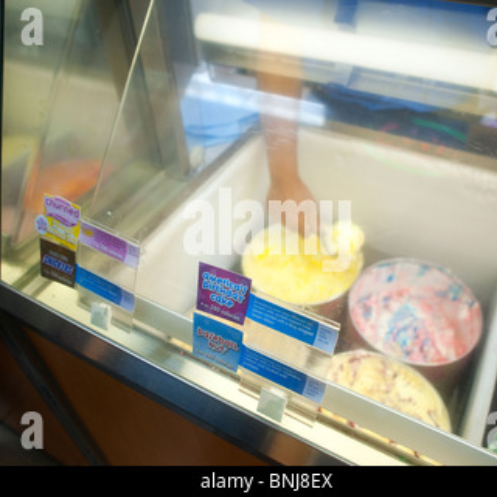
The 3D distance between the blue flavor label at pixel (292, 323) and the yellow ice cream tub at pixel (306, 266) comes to 36 centimeters.
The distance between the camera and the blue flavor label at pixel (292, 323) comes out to 60 centimeters.
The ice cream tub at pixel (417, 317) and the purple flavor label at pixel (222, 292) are 49 centimeters apart.
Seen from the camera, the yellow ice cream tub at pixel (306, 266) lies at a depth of 95 centimeters.
